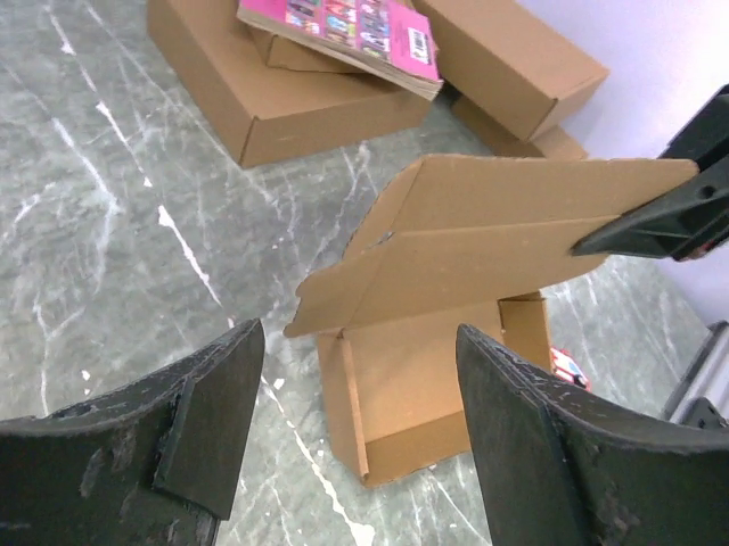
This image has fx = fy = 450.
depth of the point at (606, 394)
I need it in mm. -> 486 mm
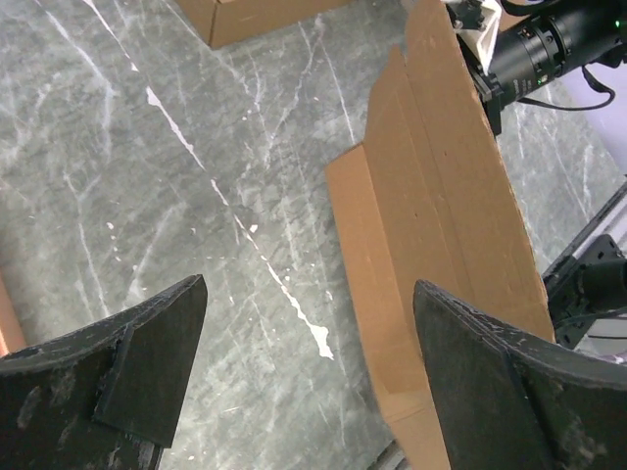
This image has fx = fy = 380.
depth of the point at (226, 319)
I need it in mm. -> 354 mm
